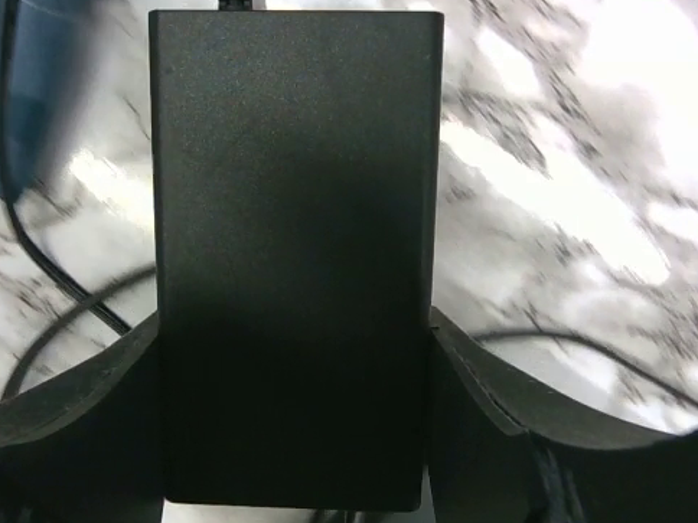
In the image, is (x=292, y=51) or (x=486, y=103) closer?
(x=292, y=51)

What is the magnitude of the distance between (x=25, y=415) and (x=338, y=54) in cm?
8.2

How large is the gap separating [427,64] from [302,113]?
0.086 feet

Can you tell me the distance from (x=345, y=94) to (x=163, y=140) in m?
0.037

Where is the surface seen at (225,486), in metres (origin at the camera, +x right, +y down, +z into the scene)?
(-0.027, 0.050, 0.125)

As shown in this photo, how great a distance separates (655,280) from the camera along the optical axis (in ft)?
0.536

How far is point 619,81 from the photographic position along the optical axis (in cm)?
14.7

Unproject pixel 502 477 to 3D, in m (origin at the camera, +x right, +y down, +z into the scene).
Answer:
(0.021, 0.030, 0.079)

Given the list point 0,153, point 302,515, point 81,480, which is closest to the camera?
point 81,480

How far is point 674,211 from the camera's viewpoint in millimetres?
158

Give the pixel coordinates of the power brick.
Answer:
(297,260)

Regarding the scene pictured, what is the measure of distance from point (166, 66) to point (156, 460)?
8.1cm

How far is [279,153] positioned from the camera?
0.368ft

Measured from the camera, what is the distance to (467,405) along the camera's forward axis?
9.5 cm

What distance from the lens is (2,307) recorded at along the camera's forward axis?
158 millimetres

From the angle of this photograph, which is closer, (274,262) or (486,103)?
(274,262)

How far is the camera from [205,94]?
0.360ft

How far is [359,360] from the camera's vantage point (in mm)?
121
